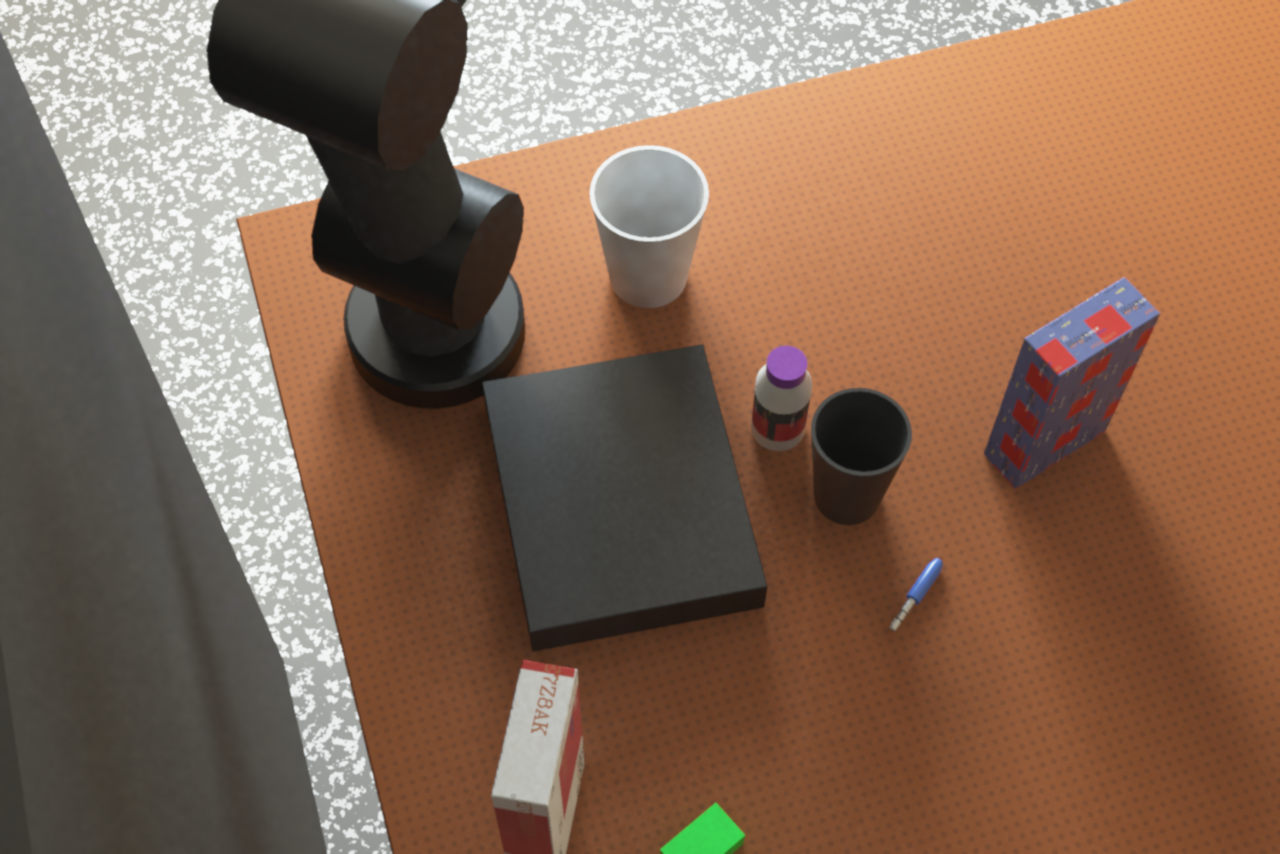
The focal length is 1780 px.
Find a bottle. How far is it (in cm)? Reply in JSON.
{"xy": [781, 399], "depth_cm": 132.6}
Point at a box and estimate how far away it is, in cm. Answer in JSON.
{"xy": [622, 497], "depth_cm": 132.4}
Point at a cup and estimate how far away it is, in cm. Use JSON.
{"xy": [648, 209], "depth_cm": 144.8}
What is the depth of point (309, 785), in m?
2.165
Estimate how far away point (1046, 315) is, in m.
1.452
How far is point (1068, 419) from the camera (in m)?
1.315
